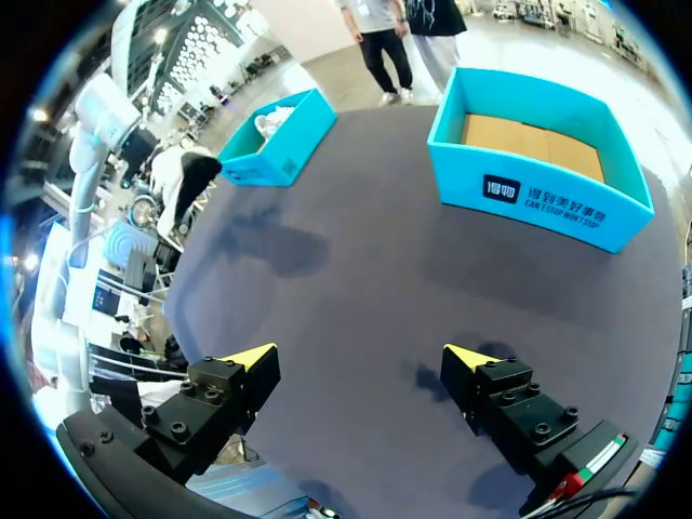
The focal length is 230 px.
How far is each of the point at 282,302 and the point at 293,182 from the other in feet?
1.108

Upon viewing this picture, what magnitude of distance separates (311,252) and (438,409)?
375 millimetres

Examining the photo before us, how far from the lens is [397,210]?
41.7 cm

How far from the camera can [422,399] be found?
0.943 feet

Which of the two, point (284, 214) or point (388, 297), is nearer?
point (388, 297)

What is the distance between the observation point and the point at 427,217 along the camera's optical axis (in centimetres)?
38.6

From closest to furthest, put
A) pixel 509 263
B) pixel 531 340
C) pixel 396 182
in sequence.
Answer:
pixel 531 340
pixel 509 263
pixel 396 182

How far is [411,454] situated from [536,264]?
1.166 ft

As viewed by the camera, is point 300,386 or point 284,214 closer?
point 300,386

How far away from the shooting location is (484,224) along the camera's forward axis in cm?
33.8

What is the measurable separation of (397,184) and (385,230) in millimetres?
109

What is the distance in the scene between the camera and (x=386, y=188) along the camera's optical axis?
0.445 meters

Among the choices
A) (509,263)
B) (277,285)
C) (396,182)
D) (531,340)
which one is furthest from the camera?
(277,285)

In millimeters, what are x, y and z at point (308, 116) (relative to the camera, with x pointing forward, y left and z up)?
(541, 152, 432)

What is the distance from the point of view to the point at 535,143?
32.8 cm

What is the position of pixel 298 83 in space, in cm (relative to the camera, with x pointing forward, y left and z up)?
(313.1, 116.8, 341.1)

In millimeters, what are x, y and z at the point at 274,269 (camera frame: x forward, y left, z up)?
(495, 200, -9)

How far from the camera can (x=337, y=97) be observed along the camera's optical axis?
2290 millimetres

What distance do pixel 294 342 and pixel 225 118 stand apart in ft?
22.673

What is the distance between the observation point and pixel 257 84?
4.430 meters

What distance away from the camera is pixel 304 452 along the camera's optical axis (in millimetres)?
317

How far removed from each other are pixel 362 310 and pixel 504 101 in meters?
0.546

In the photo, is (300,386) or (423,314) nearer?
(423,314)
